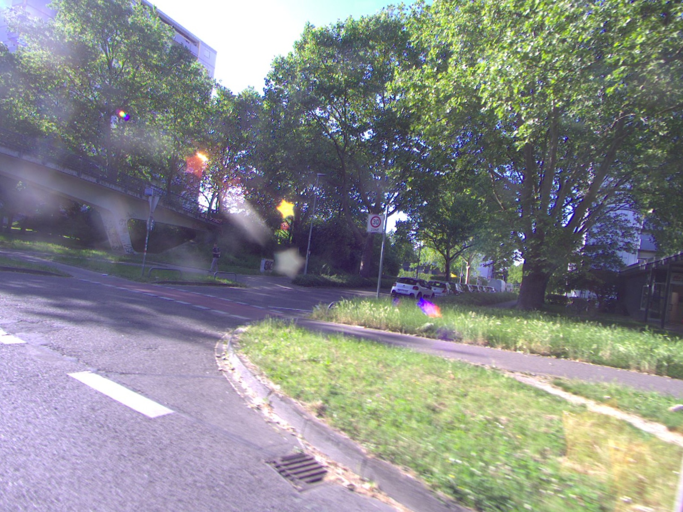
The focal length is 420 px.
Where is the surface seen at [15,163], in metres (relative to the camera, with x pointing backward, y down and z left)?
(-24.60, -5.21, 19.06)

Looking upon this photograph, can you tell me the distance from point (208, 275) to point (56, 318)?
48.4ft

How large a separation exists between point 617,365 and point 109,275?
658 inches

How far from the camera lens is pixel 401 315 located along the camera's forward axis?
1093 cm

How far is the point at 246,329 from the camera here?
7.70 meters

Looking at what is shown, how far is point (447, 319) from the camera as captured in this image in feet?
35.8

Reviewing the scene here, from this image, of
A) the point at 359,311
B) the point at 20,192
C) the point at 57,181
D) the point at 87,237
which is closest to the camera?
the point at 359,311

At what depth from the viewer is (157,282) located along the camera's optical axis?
16.1m

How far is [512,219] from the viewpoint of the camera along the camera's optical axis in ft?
62.9

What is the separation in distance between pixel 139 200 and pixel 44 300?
25.4 metres

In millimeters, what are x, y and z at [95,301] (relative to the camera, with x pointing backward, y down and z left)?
(-9309, 962, 5475)

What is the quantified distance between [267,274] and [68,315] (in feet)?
75.0

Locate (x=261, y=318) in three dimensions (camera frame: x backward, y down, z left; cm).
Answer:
(-1030, 149, 198)

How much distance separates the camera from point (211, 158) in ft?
155

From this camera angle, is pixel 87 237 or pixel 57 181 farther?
pixel 87 237

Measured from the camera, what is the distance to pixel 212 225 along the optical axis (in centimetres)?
3847

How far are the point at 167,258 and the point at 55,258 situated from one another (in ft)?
34.4

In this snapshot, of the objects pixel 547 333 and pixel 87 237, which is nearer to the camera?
pixel 547 333

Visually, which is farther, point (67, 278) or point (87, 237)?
point (87, 237)

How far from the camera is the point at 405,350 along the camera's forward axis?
7.52 meters

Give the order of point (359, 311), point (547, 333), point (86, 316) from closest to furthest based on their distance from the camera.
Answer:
point (86, 316) → point (547, 333) → point (359, 311)

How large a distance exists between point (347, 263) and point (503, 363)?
46601 mm

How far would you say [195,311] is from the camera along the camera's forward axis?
9.87 m
